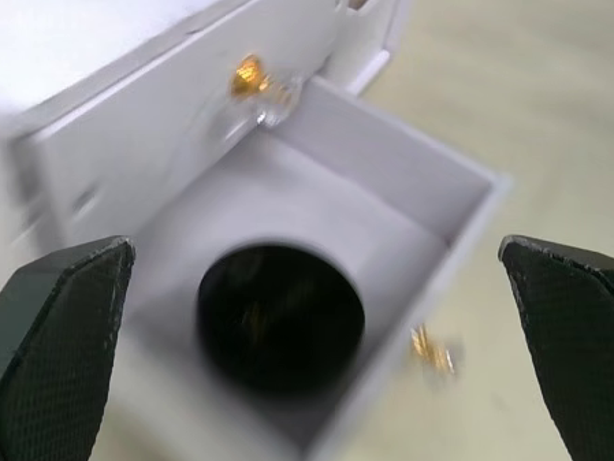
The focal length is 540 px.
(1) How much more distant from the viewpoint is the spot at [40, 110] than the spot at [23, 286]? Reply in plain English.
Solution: Around 0.038 metres deeper.
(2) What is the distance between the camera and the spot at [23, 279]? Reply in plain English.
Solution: 0.073 metres from the camera.
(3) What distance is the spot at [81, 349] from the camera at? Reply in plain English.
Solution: Around 0.075 metres.
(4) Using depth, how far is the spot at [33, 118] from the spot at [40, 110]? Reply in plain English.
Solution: roughly 0.002 metres
